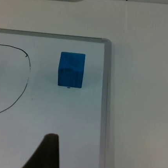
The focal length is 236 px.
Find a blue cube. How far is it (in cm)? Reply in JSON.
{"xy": [71, 69], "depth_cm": 44.4}
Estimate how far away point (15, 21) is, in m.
0.63
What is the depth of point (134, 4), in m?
0.70
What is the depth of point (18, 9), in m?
0.67
